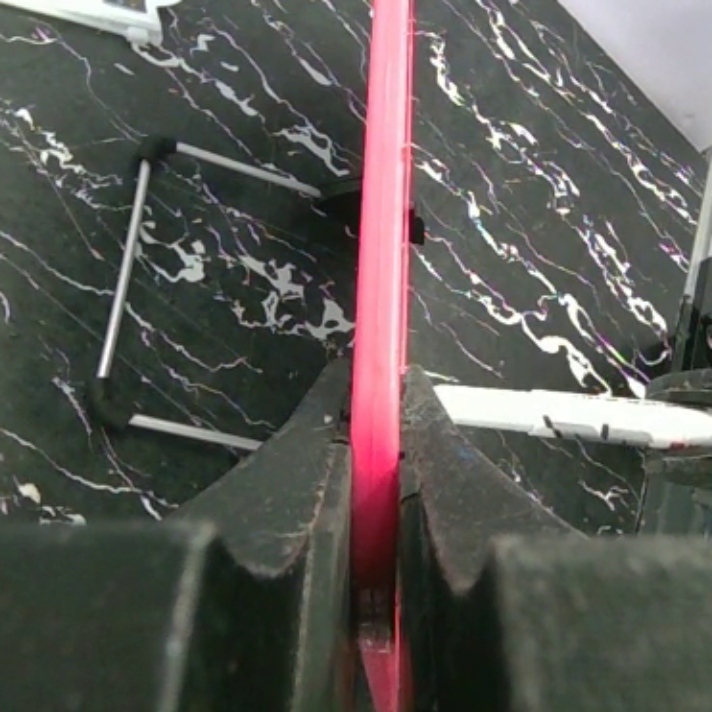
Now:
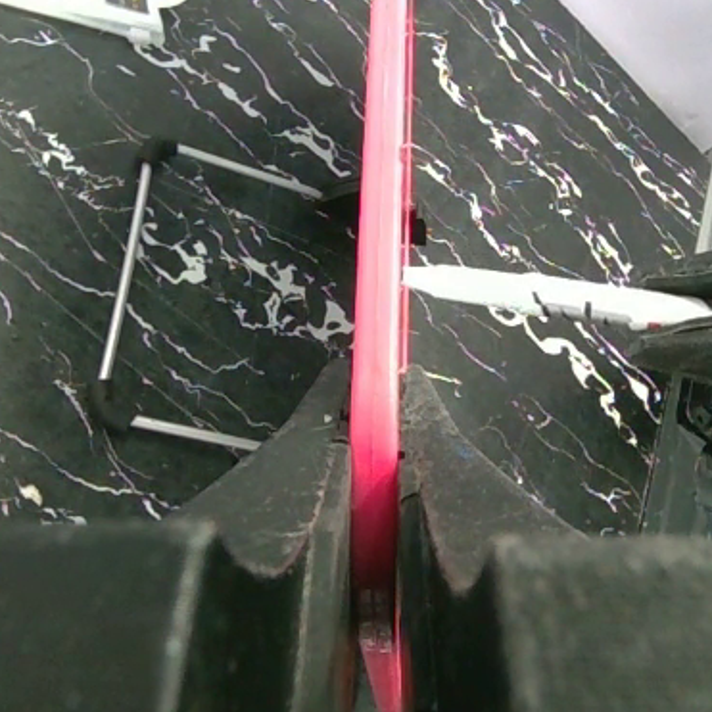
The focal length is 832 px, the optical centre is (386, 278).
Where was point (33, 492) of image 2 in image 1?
[32, 490]
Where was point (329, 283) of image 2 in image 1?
[327, 281]
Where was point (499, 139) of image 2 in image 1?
[497, 138]
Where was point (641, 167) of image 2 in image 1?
[639, 166]
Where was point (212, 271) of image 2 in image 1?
[210, 270]
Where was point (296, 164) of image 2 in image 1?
[294, 162]
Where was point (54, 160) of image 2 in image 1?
[52, 158]
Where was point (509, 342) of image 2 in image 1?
[507, 341]
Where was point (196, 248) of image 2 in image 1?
[195, 247]
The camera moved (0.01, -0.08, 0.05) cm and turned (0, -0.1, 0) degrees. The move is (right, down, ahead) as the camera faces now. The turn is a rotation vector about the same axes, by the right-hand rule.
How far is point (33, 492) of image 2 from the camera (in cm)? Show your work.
In image 1: (32, 490)
Lens distortion: small
Corrected for the turn = (32, 490) rotated by (0, 0.1, 0) degrees = (34, 490)
Shift in y = 490 - 492 = -2 px, too small to triangulate
Depth ≈ 32.4 cm
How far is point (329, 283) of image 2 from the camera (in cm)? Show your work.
In image 1: (327, 281)
Lens distortion: small
Corrected for the turn = (327, 281) rotated by (0, 0.1, 0) degrees = (328, 281)
Shift in y = 281 - 283 = -2 px, too small to triangulate
Depth ≈ 46.4 cm
